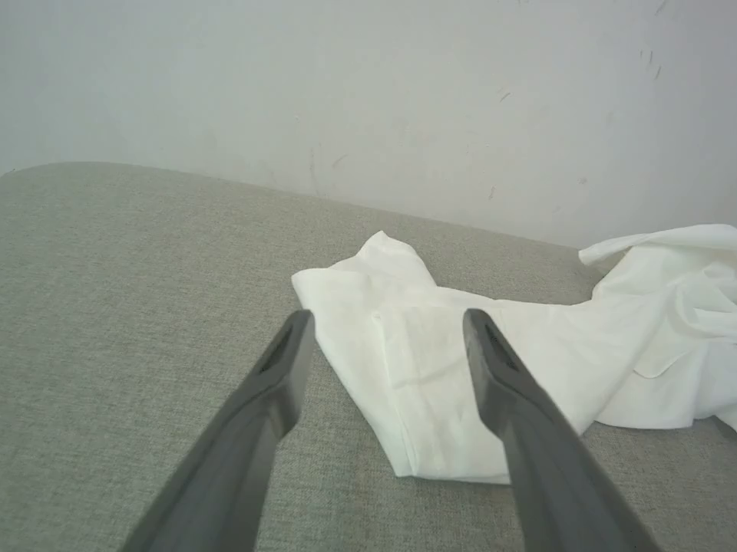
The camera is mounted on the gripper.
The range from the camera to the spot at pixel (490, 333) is 9.4 centimeters.
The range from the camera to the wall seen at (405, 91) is 49.5 centimeters.
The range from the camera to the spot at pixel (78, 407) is 17.8 centimeters.
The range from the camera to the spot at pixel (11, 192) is 35.2 centimeters.
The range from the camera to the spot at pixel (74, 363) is 19.8 centimeters.
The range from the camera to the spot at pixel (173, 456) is 16.5 centimeters.
